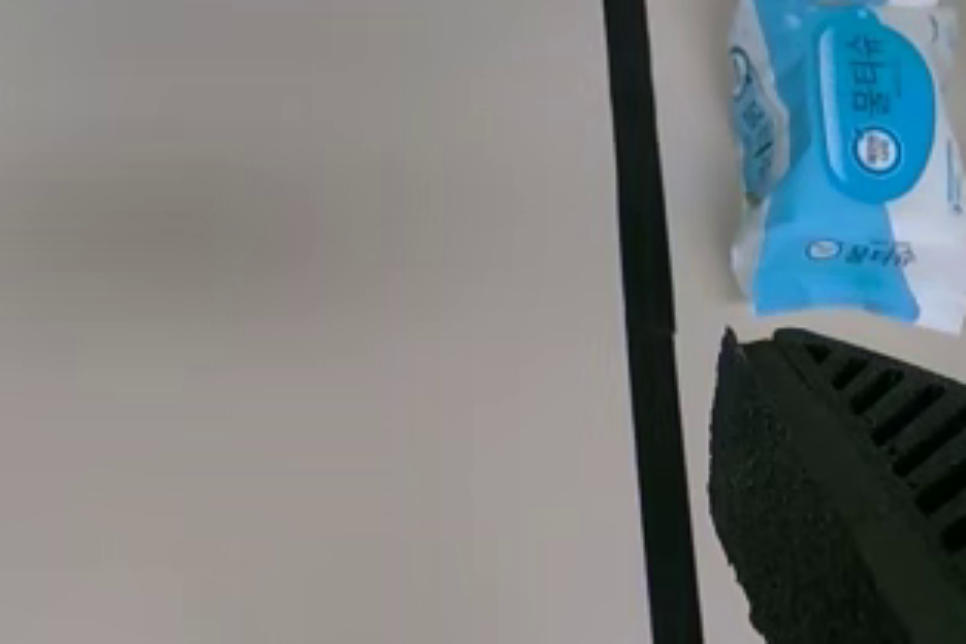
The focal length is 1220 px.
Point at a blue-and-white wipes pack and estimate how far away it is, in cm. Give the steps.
Position in the image: (859, 205)
Edges: (857, 1), (857, 308)
Size in pixels = 308 - 1 = 307 px
True size ≈ 12.1 cm
Distance from the camera = focal length · true size / size in pixels = 1220 · 12.1 / 307 = 48.1 cm
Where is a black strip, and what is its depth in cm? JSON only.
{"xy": [651, 484], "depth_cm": 44.8}
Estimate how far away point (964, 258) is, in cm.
44.4
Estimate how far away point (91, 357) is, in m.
0.47
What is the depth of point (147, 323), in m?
0.47
